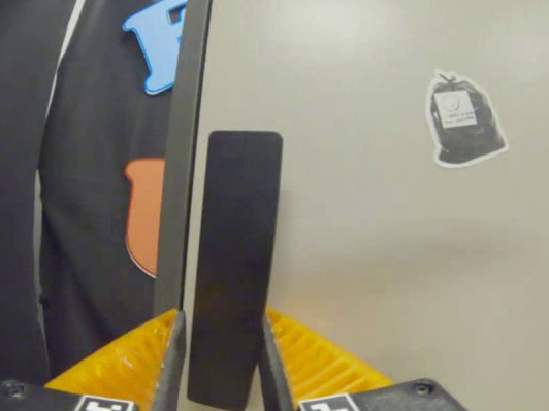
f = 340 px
Estimate the distance from the camera to the dark handle at (234, 260). Roughly is fine. -> 0.15 m.
Estimate the distance from the camera to the cabinet door at (427, 218). Roughly is fine. -> 0.16 m.
Estimate the distance from the camera to the spot at (453, 54). Roughly is fine. -> 0.16 m.
Estimate the distance from the camera to the spot at (240, 276). Roughly is fine. -> 0.15 m.
Estimate the distance from the camera to the spot at (42, 14). Roughly is fine. -> 0.61 m.
Estimate the distance from the camera to the spot at (233, 305). Roughly is fine. -> 0.15 m.
Depth of the spot at (130, 103) from the viewer? Roughly is fine. -> 0.76 m.
Measure the straight-line distance from the dark handle at (234, 260) to the cabinet door at (427, 218). Roughly is fine. -> 0.10 m.
